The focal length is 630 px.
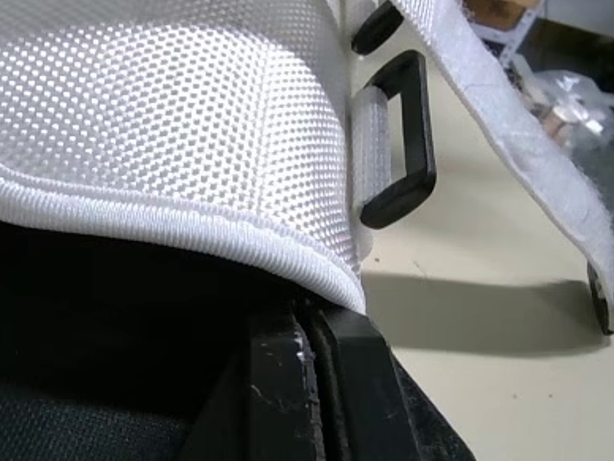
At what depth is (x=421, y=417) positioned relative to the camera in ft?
0.212

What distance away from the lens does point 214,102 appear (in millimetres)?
86

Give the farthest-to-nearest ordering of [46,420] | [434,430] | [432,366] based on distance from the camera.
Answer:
[432,366] > [46,420] > [434,430]

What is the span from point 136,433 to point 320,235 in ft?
0.129

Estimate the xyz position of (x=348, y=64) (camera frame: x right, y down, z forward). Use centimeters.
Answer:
(0.7, -3.0, 11.6)

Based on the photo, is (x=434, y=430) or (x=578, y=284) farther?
(x=578, y=284)

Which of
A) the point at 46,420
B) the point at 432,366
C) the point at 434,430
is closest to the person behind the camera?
the point at 434,430

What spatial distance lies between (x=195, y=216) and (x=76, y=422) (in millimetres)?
37

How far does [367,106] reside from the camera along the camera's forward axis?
107mm

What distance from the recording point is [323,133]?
9.6 centimetres

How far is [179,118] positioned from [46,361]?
42mm

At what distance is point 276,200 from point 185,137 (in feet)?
0.047

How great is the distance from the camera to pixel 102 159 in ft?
0.256

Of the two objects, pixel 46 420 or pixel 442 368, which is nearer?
pixel 46 420

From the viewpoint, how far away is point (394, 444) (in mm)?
60

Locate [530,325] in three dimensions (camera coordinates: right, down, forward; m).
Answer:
(0.057, 0.025, 0.163)

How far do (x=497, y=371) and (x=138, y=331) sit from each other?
9.0 cm

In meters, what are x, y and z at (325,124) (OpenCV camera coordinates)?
(0.003, -0.016, 0.097)

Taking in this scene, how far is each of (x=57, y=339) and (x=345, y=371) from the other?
4.9 centimetres

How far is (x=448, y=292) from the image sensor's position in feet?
0.531

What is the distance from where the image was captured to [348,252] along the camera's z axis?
3.44 inches

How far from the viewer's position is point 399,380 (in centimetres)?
6.7

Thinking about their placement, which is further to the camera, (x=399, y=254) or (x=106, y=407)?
(x=399, y=254)
